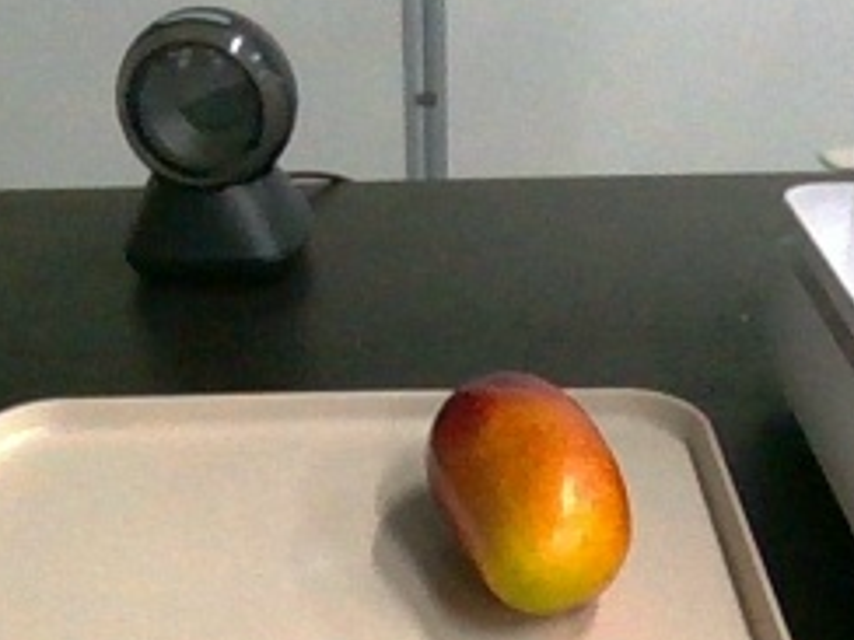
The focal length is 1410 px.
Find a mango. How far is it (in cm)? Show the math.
Pixel: (523, 477)
Opposite edges: (453, 534), (609, 447)
Apparent size = √((609 − 453)² + (534 − 447)²) = 179 px
True size ≈ 5.9 cm
Depth = focal length × true size / apparent size = 1410 × 5.9 / 179 = 46.5 cm
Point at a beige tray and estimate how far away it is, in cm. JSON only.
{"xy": [134, 575], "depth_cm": 50.1}
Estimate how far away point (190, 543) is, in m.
0.518
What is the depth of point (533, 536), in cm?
44.4
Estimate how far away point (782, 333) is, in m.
0.565
